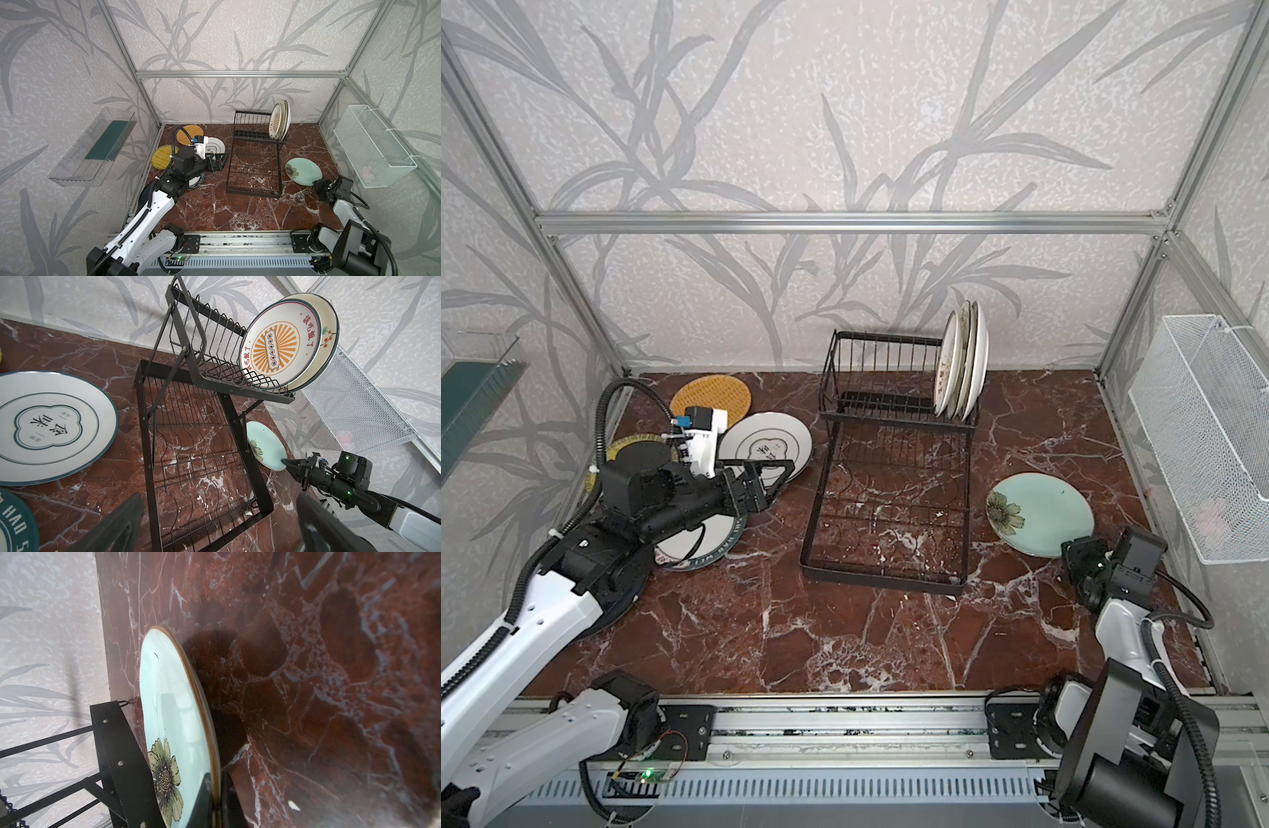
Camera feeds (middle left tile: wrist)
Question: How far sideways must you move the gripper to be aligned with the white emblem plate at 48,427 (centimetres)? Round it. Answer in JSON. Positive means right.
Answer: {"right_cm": -30}

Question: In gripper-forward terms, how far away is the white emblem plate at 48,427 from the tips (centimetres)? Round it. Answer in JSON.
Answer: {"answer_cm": 17}

